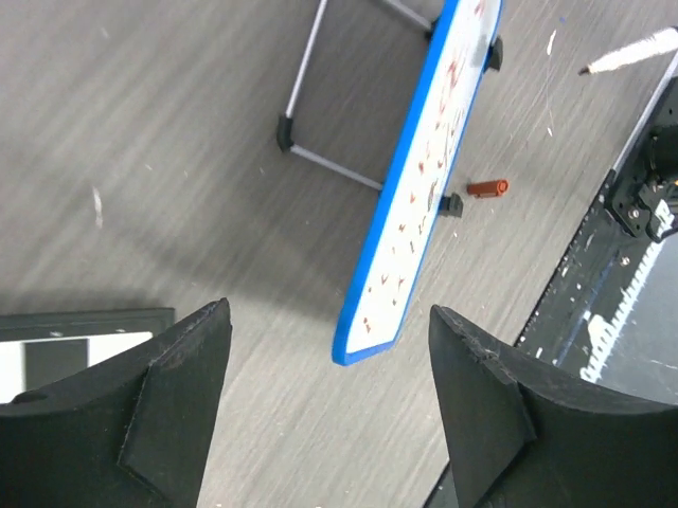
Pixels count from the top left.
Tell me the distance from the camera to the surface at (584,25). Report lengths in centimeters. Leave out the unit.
48.2
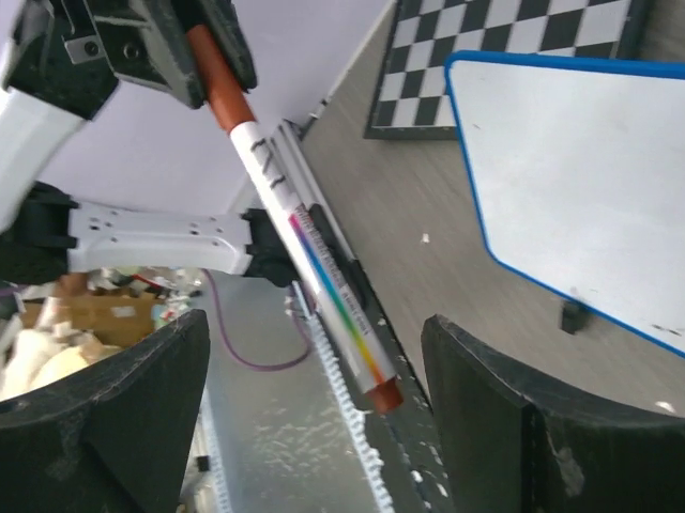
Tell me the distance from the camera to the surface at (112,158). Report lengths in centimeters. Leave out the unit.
76.4
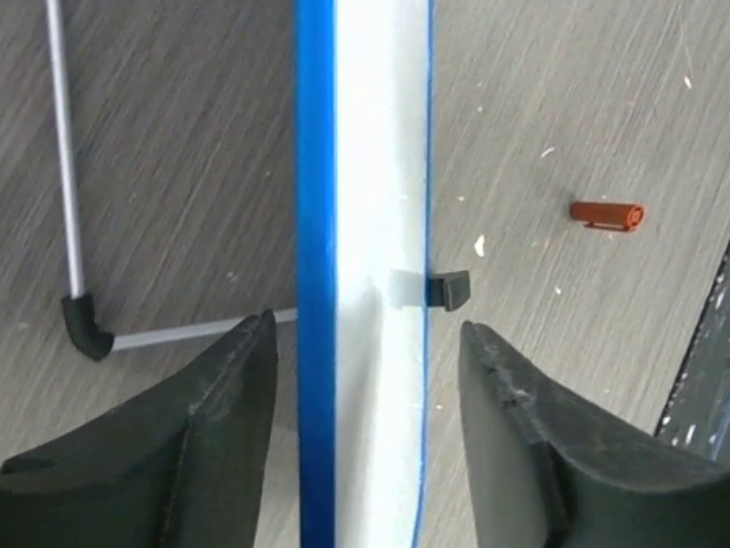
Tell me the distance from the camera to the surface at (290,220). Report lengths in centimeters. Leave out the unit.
30.1
